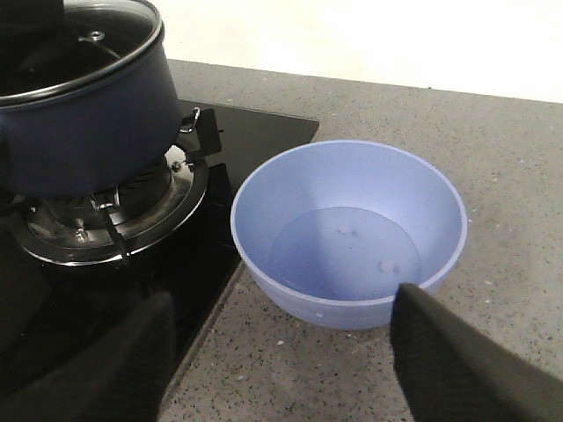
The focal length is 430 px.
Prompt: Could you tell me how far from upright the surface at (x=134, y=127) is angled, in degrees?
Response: 2

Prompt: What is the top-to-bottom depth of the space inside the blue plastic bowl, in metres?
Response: 0.062

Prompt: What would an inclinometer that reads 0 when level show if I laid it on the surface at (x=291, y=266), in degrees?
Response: 19

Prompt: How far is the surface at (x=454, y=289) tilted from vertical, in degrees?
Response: 90

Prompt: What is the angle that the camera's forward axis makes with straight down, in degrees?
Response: 45

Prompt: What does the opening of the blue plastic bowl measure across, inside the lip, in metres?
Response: 0.142

